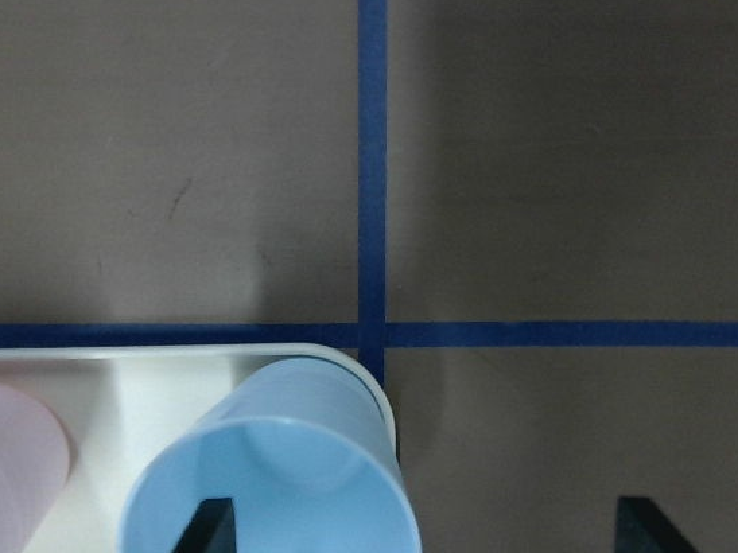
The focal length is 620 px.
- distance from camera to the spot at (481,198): 0.23 meters
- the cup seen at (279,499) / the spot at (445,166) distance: 0.14 meters
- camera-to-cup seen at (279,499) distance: 0.23 meters
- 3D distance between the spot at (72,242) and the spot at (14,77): 0.06 meters
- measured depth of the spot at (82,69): 0.22 meters
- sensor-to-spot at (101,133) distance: 0.22 meters
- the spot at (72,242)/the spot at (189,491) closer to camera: the spot at (189,491)
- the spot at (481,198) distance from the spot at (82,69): 0.15 meters
